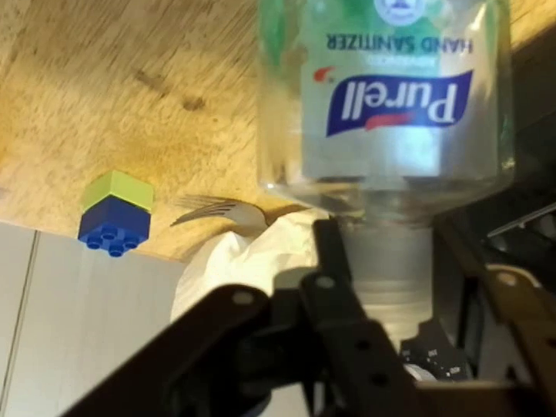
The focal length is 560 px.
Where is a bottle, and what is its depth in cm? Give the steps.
Position in the image: (388, 100)
Edges: (262, 65), (508, 64)
Size in pixels = √((508 - 262)² + (65 - 64)²) = 246 px
Real size ≈ 6.6 cm
Distance from the camera = focal length × real size / size in pixels = 560 × 6.6 / 246 = 15.0 cm
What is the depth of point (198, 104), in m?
0.324
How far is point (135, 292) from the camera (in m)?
1.737
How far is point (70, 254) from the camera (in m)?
1.671
